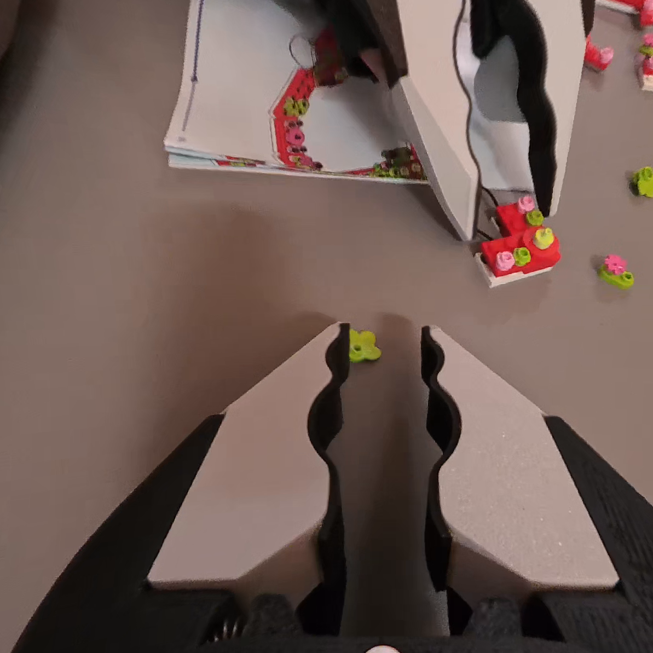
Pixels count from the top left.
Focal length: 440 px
Prompt: Distance of the open instruction booklet at (259, 116) relative to pixel (8, 596)? (in m) Round it. Answer in a sentence.
Response: The direct distance between pixel (8, 596) and the open instruction booklet at (259, 116) works out to 0.20 m.

Prompt: For the log: distance between pixel (369, 616) and pixel (617, 369)? (in m) Round it. Tell me briefly.
Response: The distance from pixel (369, 616) to pixel (617, 369) is 0.13 m.

Prompt: Looking at this photo, what's the depth of pixel (191, 299)? (in m) Round it. Tell me briefly.
Response: The camera's distance to pixel (191, 299) comes out to 0.18 m.

Prompt: Quick one: the open instruction booklet at (259, 116) or pixel (8, 596), which is farther out from the camera? Answer in a sentence.
Response: Between pixel (8, 596) and the open instruction booklet at (259, 116), the one lying at greater depth is the open instruction booklet at (259, 116).

Prompt: I need to know if pixel (603, 255) is closer than 0.3 m to the camera. (yes/no)
Response: yes

Prompt: How far is pixel (553, 408) from where the picture was taken? (in m) Round it. Tell me briefly.
Response: The distance from the camera to pixel (553, 408) is 0.16 m.

